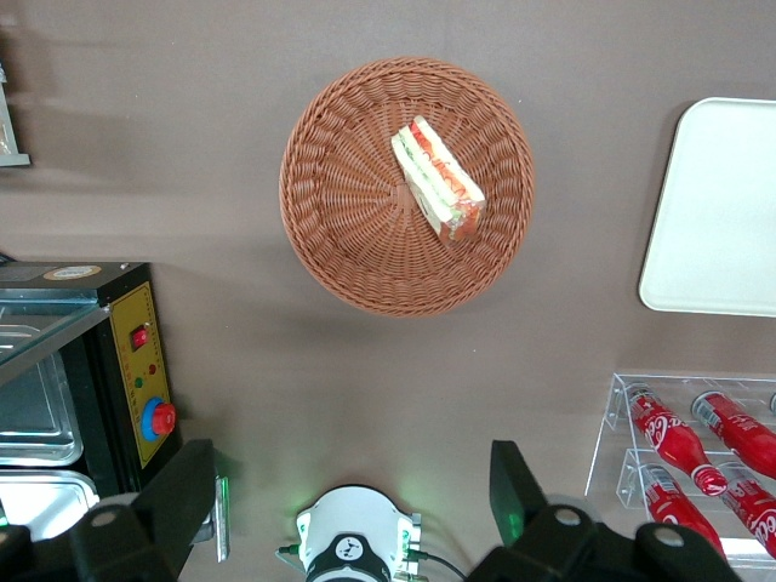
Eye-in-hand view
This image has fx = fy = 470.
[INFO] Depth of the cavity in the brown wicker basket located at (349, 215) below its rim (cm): 4.5
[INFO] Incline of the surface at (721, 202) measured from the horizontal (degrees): 0
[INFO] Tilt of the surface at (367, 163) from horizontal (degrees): 2
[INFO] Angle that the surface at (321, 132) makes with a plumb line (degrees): 40
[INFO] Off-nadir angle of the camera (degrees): 19
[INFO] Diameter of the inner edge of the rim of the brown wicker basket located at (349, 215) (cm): 27.6
